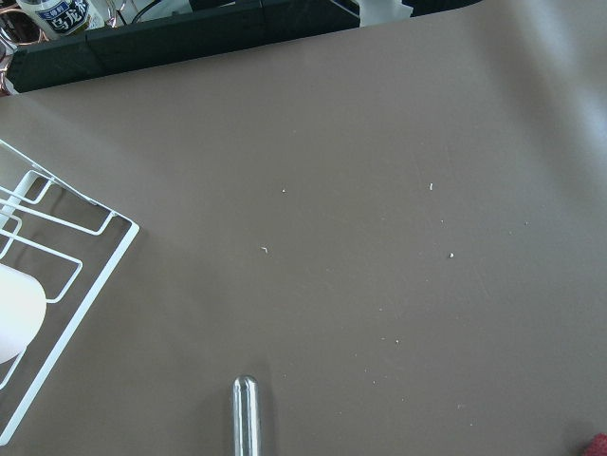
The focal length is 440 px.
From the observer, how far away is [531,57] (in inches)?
18.84

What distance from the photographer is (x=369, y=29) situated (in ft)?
1.63

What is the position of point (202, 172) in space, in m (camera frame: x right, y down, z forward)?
(-0.104, -0.060, 0.453)

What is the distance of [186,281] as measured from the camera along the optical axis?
1.380 ft

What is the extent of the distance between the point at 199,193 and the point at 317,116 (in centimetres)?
14.7

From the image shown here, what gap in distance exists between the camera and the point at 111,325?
0.41 metres

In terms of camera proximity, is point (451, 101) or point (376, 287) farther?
point (451, 101)

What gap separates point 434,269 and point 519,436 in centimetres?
15.6

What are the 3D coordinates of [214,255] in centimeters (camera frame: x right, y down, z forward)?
(-8.6, 2.4, 42.7)

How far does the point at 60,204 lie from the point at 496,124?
455mm

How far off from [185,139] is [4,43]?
0.944 ft

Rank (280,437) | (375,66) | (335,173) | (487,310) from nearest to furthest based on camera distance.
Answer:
(280,437) → (487,310) → (335,173) → (375,66)

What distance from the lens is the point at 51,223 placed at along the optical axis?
44.2cm

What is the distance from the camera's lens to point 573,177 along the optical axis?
43.7 cm

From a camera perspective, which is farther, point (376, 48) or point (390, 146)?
point (376, 48)

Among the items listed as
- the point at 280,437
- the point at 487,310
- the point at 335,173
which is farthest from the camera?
the point at 335,173

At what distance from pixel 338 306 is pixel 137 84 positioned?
12.86 inches

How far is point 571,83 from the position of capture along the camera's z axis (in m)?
0.47

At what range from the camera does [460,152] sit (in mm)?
449

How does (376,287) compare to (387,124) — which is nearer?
(376,287)

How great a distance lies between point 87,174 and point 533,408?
0.48 meters

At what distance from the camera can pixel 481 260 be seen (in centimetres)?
41.6

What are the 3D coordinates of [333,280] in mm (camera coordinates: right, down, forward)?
(28, 47, 415)
